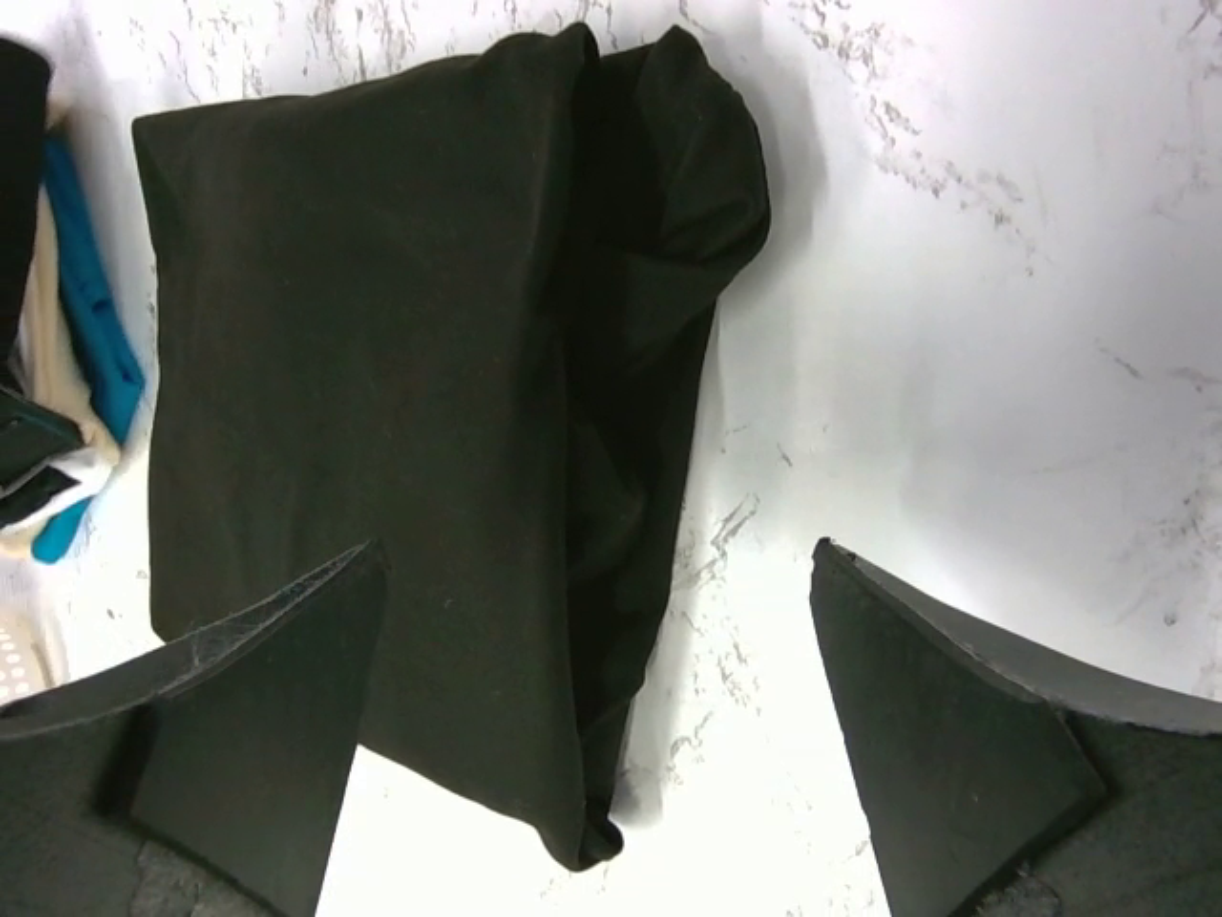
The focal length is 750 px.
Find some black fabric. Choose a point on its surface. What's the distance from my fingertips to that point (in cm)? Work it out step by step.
Where the fingertips would meet: pixel (598, 564), depth ≈ 14.9 cm
Black fabric: pixel (443, 276), depth ≈ 18.5 cm
Ahead = object depth - fingertip depth = 18.5 - 14.9 = 3.6 cm
Right of the fingertips ≈ -3.9 cm
Down from the fingertips ≈ -6.7 cm
Straight-line distance = √(ahead² + right² + down²) = √(3.6² + (-3.9)² + (-6.7)²) = 8.5 cm
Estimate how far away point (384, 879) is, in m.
0.304
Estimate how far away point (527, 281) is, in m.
0.167
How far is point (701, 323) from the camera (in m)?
0.187
